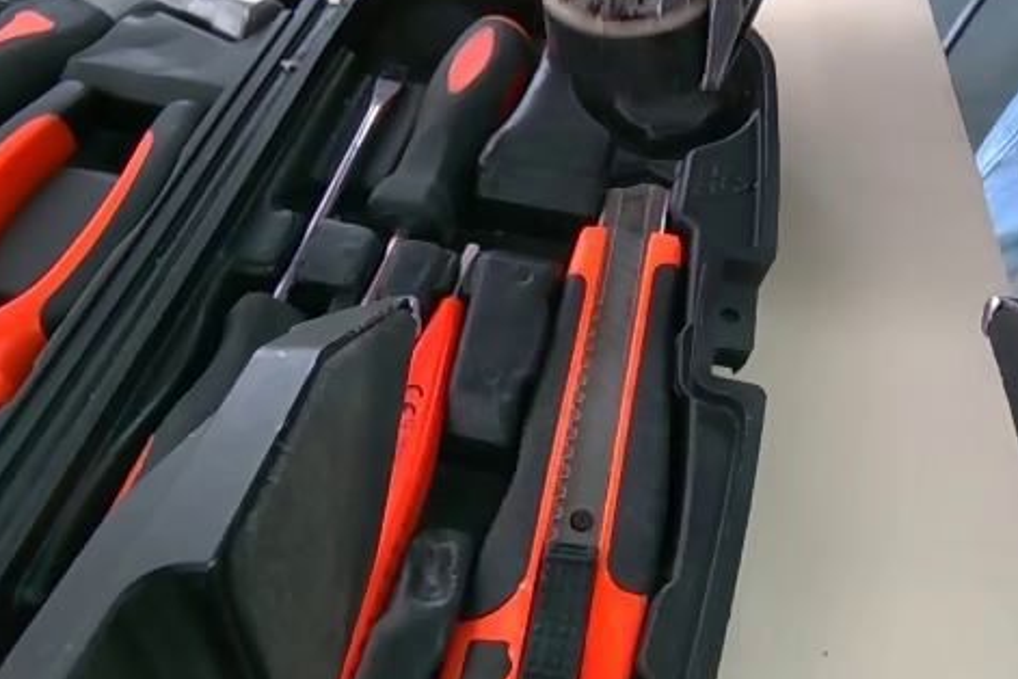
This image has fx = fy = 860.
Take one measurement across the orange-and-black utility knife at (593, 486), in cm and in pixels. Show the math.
Real size ≈ 3.3 cm
Edges: (519, 463), (665, 509)
Size in the image = √((665 - 519)² + (509 - 463)²) = 153 px
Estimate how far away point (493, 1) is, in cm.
28.2
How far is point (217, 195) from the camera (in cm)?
21.9
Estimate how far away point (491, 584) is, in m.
0.17
